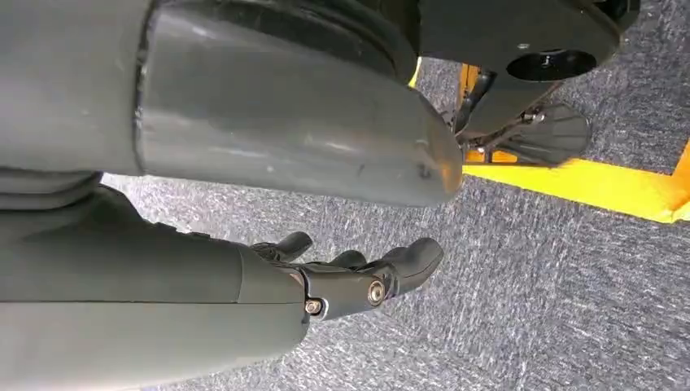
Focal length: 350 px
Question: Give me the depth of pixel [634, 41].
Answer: about 49.4 cm

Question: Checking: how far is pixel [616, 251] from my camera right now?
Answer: about 49.4 cm

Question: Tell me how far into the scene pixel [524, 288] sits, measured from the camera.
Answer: about 56.5 cm

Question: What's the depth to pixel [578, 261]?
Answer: about 52.1 cm

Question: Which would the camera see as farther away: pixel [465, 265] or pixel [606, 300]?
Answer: pixel [465, 265]

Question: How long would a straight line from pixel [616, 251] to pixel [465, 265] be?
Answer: about 22.1 cm

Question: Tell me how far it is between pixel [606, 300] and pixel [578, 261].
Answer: about 6.2 cm

